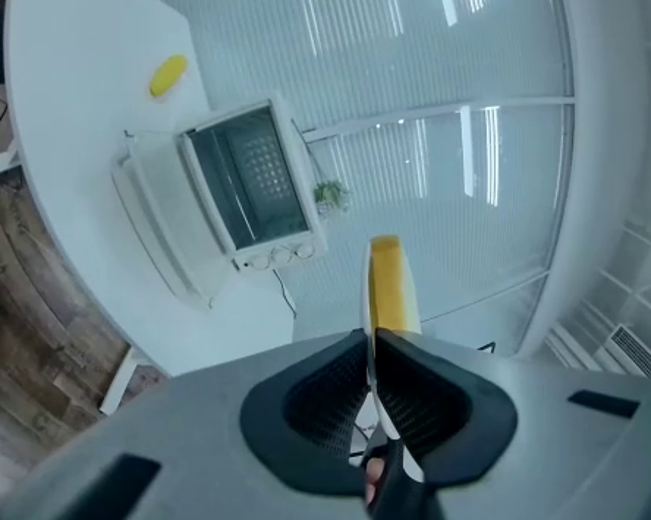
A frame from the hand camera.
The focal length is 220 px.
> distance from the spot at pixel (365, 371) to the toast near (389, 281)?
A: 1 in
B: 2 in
B
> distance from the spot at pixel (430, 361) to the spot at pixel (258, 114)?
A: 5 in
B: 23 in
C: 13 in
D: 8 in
B
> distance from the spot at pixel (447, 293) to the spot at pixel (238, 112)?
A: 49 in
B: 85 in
A
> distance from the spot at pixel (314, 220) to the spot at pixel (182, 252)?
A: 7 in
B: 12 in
B
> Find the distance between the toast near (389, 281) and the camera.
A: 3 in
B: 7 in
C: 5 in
C
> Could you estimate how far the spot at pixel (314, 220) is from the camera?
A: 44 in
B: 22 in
B
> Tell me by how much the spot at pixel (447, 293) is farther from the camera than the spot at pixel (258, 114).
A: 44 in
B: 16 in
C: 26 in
C
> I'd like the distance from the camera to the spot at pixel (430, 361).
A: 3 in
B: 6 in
A
